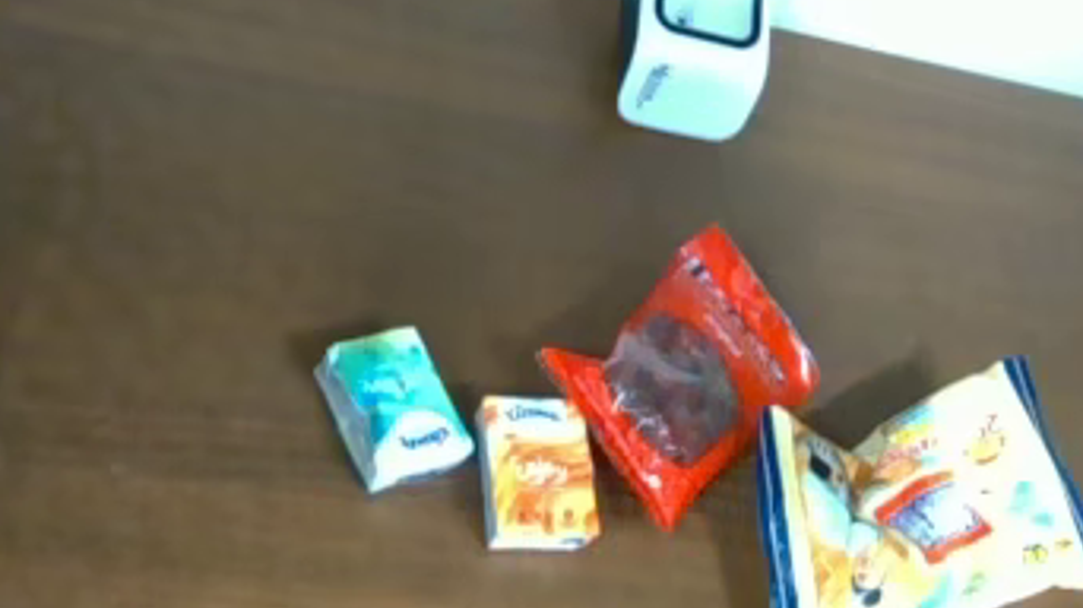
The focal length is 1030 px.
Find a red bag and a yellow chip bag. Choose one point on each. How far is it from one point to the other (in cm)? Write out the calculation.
Red bag: at (710, 362), depth ≈ 55.9 cm
Yellow chip bag: at (929, 524), depth ≈ 52.9 cm
Gap in the image plane ≈ 13.6 cm
Depth gap = 55.9 - 52.9 = 3.0 cm
Straight-line distance = √(gap in the image plane² + depth gap²) = √(13.6² + 3.0²) = 13.9 cm
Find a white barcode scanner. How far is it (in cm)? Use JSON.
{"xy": [695, 17], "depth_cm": 65.3}
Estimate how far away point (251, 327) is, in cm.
53.3
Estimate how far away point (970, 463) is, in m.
0.553
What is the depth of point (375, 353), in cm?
51.0
